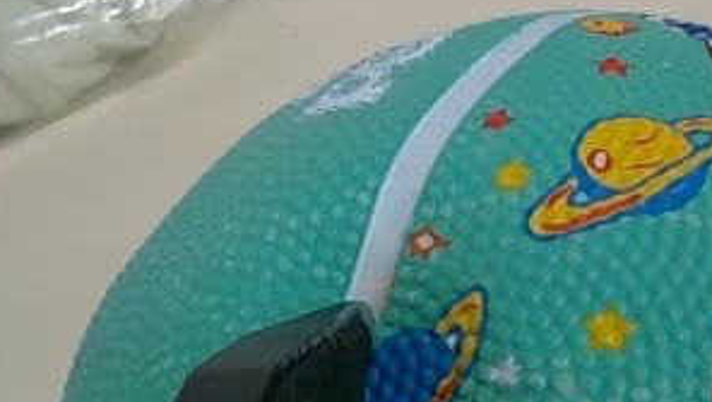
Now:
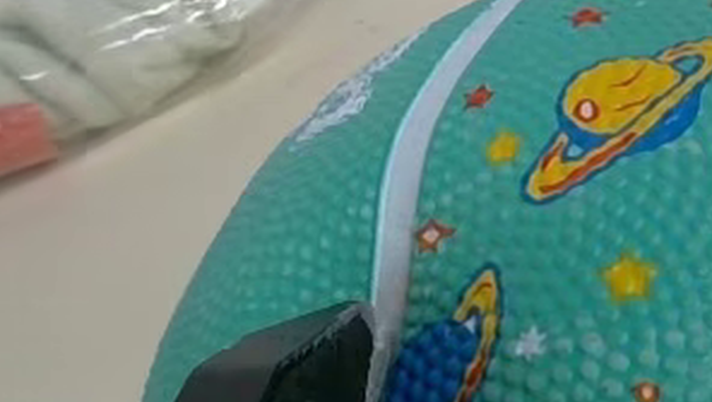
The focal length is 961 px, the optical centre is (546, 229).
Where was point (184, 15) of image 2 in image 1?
[100, 13]
